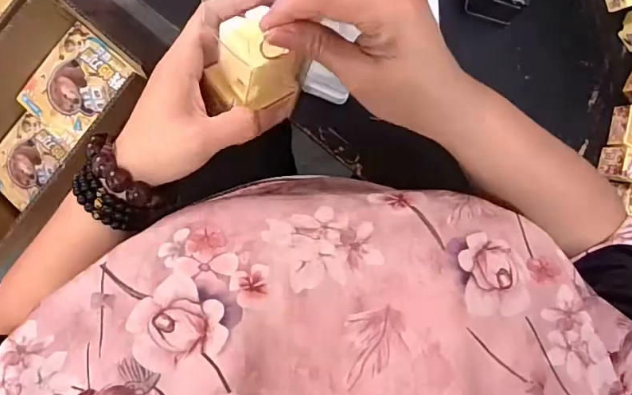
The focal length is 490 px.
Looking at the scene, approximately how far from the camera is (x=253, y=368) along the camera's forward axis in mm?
209

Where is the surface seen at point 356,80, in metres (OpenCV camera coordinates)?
(0.022, -0.060, 0.253)

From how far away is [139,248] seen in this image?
256 mm

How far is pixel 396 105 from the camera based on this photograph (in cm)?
25.9

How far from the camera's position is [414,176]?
0.67m

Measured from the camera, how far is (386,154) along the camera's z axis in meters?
0.65

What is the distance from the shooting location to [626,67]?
53.4 cm

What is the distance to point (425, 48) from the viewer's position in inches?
9.57

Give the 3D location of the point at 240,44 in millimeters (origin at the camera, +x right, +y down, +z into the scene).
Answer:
(-45, -93, 285)

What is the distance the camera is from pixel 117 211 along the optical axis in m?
0.30

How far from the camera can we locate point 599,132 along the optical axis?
53.6 centimetres
